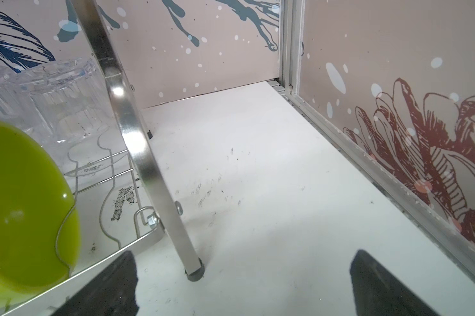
The sideways correction needed to align the end effector with the lime bowl located at (x=4, y=202) is 0.167 m left.
In camera coordinates, the lime bowl located at (x=4, y=202) has a depth of 0.151 m.
